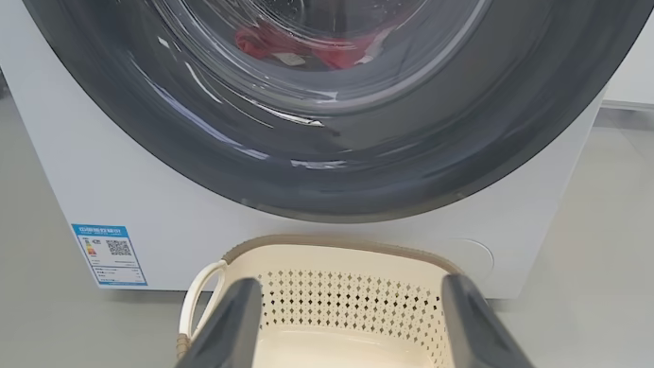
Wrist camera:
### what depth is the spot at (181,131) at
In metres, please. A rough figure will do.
0.44 m.

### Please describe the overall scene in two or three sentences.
A white front-loading washing machine with a large, dark-rimmed round door stands on a pale floor, and something red is visible through the glass. A cream basket with rows of small holes sits in front of it, between two blurry grey gripper fingers. A blue and white label with a square code is attached to the lower left of the machine.

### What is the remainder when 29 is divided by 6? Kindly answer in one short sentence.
The remainder is 5.

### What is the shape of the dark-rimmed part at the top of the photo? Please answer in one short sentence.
It is round.

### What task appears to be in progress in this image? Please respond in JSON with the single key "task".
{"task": "doing laundry"}

